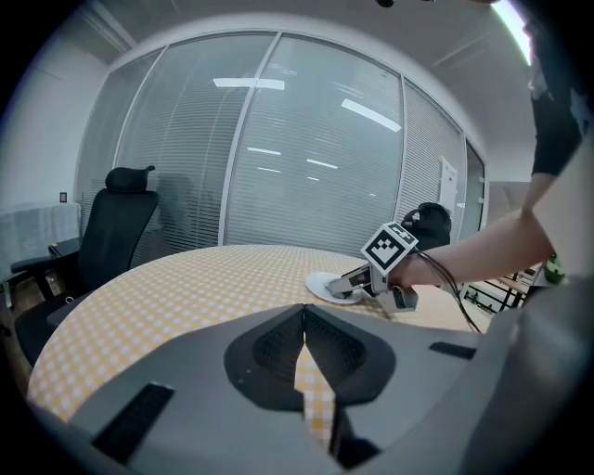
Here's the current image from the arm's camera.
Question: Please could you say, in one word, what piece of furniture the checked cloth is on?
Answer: Table

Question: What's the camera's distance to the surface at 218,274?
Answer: 31.6 centimetres.

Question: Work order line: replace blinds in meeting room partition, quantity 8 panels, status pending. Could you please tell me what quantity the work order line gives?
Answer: 8 panels

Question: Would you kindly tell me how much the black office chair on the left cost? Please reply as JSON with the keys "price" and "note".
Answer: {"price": null, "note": "The price can't be determined from the photo."}

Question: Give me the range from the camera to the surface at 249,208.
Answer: 74.9 centimetres.

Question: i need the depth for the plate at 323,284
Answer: 34.4 centimetres.

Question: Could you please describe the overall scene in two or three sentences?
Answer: The view is a wide, fisheye-style look at an office-like room with a round table covered in a yellow and white checked cloth. A person's arm reaches in from the right, with a gripper device bearing a black and white square marker over a white dish. Behind the table are a black office chair and a wall of glass panels with blinds.

